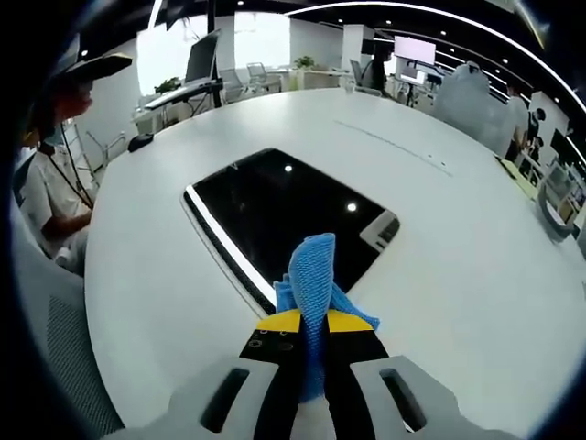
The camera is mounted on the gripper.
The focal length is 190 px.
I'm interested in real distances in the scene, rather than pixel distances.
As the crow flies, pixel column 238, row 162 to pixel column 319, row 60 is 562.5cm.
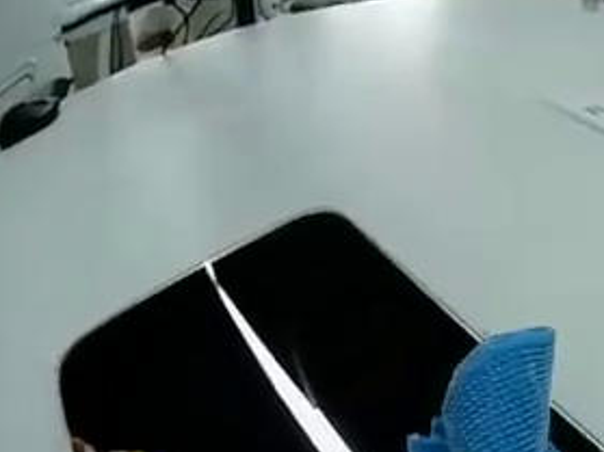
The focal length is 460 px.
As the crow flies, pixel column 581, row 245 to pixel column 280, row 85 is 29.7cm.
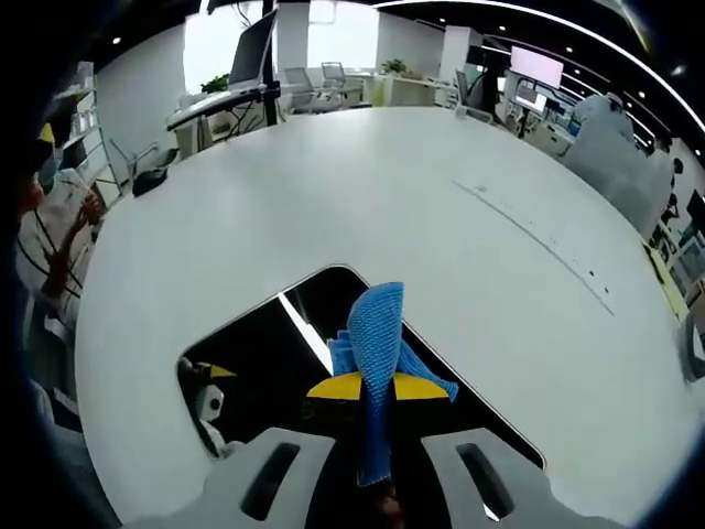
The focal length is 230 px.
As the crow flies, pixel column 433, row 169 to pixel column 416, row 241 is 17.5cm.
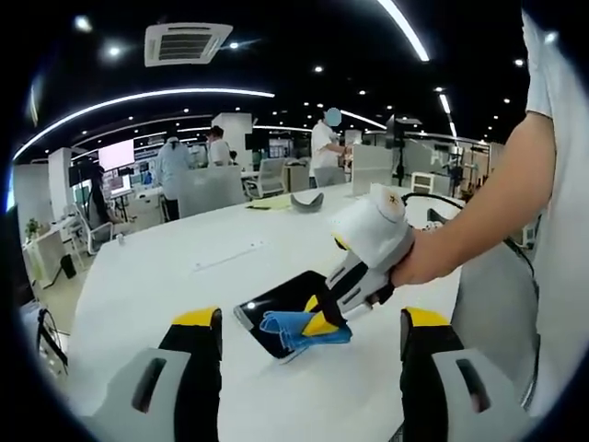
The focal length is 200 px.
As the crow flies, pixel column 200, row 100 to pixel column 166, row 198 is 381.1cm.
